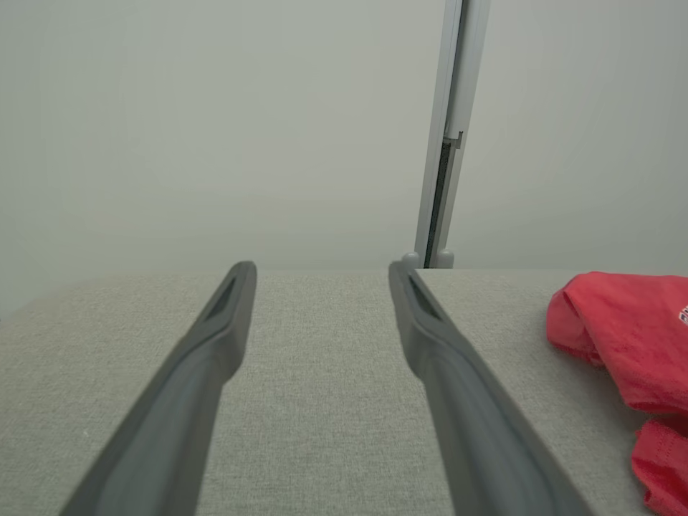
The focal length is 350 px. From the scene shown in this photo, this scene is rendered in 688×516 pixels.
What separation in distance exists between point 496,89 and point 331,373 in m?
0.65

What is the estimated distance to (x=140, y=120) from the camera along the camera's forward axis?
61.6cm

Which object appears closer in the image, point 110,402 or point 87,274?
point 110,402

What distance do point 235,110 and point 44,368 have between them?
0.51 m

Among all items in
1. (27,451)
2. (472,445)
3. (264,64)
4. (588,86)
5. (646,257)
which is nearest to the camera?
(472,445)

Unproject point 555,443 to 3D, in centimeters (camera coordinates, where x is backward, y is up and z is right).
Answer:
(-23.4, -12.4, 14.1)

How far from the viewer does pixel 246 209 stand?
0.71 meters

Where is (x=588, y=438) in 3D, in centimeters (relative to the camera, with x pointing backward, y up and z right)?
(-23.9, -12.3, 16.6)

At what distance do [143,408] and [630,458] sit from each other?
0.973 ft

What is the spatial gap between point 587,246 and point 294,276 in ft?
2.49

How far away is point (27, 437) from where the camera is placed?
8.93 inches

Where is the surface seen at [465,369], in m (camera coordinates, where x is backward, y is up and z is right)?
(-0.071, -0.022, 0.024)

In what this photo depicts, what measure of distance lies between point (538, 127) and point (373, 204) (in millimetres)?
371

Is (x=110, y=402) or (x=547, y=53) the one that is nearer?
(x=110, y=402)

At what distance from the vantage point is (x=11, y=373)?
28.1cm

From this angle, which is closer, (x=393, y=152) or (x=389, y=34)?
(x=389, y=34)

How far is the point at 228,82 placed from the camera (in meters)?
0.61

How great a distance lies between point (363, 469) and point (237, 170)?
23.40 inches

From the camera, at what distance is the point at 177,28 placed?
22.10 inches

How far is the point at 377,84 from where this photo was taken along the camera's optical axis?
2.091ft

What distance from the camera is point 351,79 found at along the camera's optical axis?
0.63 meters

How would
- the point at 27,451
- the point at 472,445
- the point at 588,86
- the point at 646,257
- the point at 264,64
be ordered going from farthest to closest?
the point at 646,257, the point at 588,86, the point at 264,64, the point at 27,451, the point at 472,445

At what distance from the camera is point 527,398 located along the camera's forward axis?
267 mm
